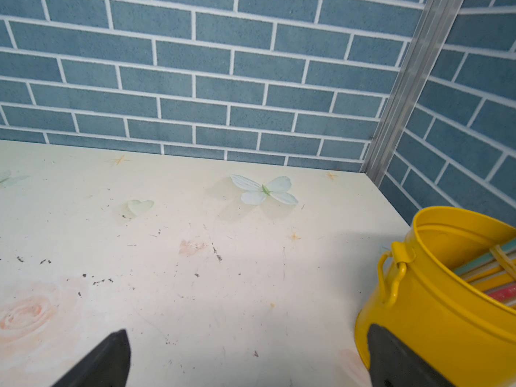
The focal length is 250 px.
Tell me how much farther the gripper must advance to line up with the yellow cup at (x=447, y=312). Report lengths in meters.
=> Around 0.039 meters to go.
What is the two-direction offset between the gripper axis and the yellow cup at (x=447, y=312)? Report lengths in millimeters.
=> You'd move 121 millimeters to the right and 34 millimeters down.
